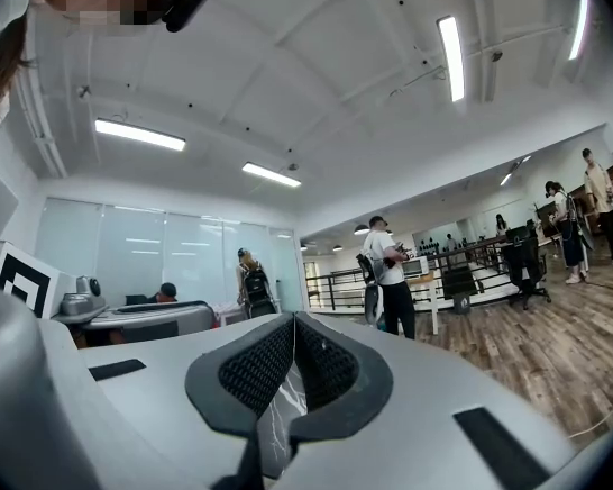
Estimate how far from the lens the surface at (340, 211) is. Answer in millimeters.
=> 3919 mm
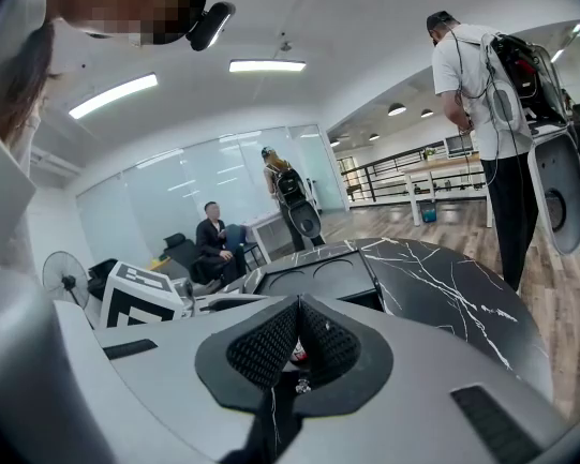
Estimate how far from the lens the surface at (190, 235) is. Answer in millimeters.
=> 2537 mm
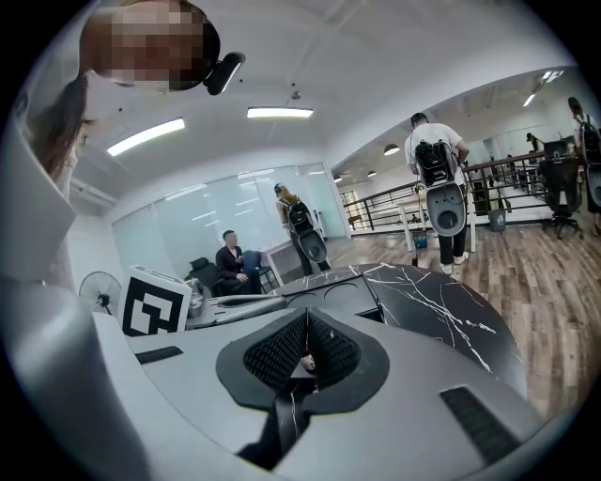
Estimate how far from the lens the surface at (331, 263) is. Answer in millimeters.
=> 2637 mm
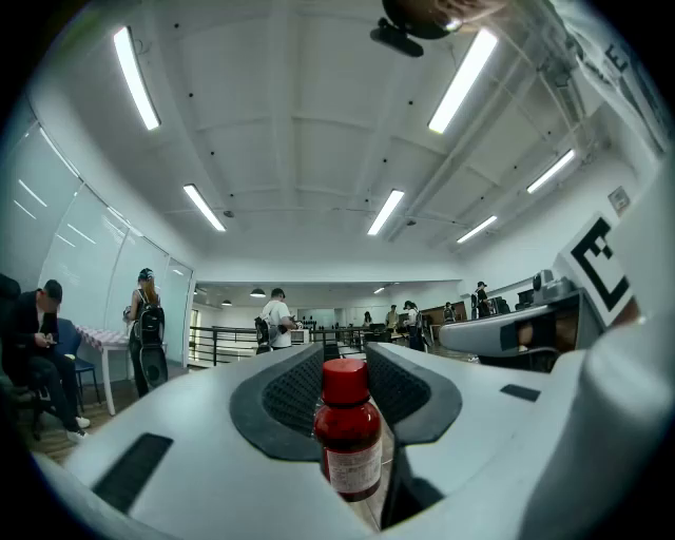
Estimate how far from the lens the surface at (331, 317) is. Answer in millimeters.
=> 5606 mm
